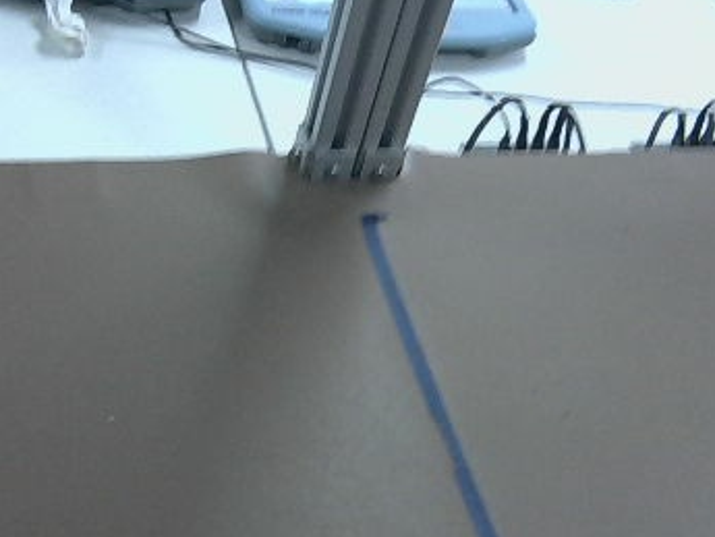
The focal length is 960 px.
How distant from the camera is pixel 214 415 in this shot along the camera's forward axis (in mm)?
479

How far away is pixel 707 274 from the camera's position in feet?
2.118

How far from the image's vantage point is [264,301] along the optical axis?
21.24 inches

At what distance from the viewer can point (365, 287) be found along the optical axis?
0.565 meters

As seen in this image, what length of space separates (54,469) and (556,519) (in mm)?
244

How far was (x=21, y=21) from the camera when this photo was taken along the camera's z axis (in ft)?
2.755

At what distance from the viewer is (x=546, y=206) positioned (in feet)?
2.155

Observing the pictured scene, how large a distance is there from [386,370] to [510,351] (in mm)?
79

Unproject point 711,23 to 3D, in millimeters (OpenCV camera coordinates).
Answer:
(410, -284, 1126)

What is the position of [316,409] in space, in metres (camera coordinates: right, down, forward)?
(-0.021, 0.073, 0.497)

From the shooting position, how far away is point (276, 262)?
0.563 metres

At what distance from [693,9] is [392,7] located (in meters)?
0.730

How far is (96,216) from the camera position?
21.83 inches

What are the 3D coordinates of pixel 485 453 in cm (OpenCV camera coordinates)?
(6.6, 9.6, 50.2)

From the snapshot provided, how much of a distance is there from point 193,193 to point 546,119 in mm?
335

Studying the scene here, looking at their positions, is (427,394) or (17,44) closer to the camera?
(427,394)

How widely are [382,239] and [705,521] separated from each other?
0.788ft

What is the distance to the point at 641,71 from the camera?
101.7cm

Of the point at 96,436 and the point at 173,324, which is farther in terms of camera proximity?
the point at 173,324

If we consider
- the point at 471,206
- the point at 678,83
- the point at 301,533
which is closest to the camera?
the point at 301,533

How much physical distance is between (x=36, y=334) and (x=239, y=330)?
105 mm

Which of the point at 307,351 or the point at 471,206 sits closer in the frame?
the point at 307,351

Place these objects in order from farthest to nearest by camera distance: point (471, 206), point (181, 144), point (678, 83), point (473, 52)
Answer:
point (678, 83) > point (473, 52) > point (181, 144) > point (471, 206)
